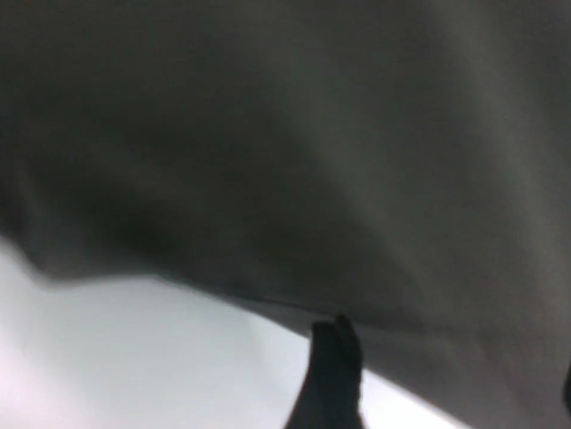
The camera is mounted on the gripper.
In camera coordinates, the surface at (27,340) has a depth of 17 cm.
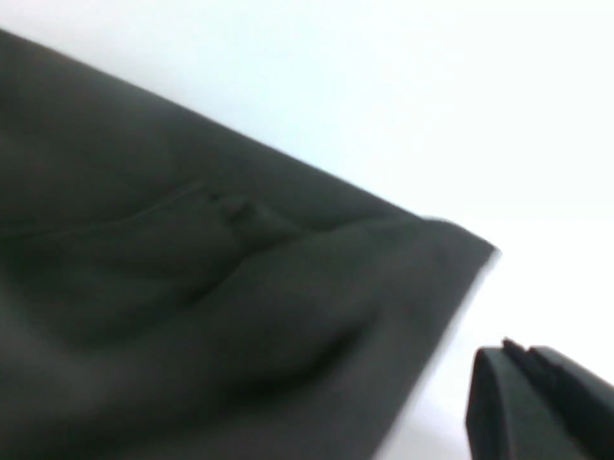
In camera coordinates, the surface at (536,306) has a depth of 23 cm.
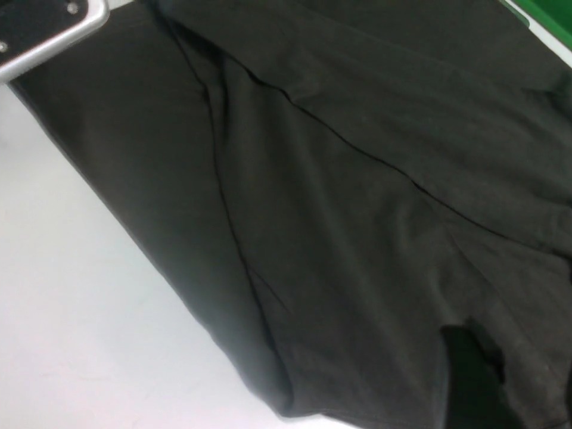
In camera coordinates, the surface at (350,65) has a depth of 54 cm.
